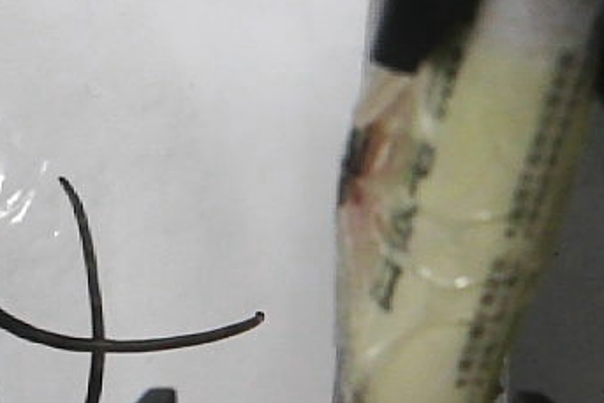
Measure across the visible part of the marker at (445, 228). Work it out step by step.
Physical span ≈ 2.4 cm
Edge pixels: (340, 198), (548, 258)
Span in the image = √((548 − 340)² + (258 − 198)²) = 216 px
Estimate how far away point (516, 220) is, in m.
0.083
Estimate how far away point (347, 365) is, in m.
0.094
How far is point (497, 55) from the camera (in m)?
0.078
